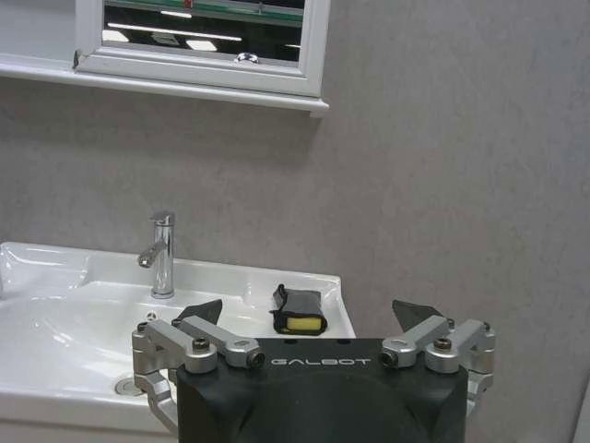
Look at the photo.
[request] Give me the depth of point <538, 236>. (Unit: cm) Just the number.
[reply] 85.4
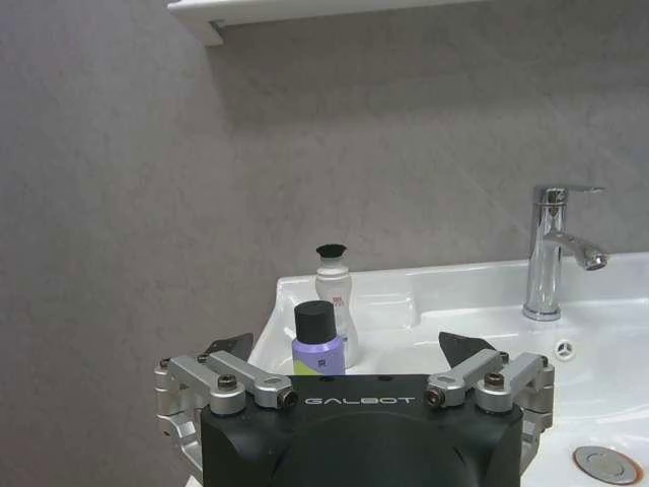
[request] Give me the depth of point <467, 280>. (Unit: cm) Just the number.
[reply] 61.1
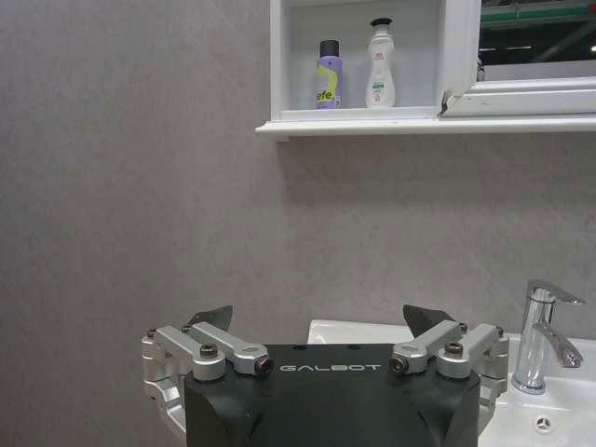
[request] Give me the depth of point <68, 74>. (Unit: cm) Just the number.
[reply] 78.5
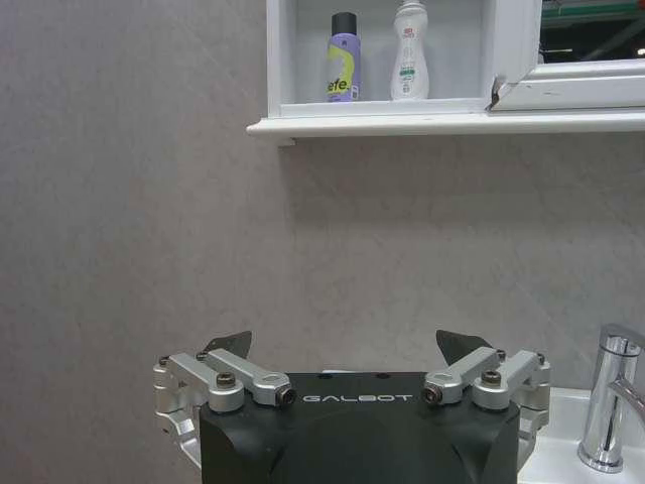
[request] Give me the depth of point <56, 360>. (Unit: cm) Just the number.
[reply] 76.0
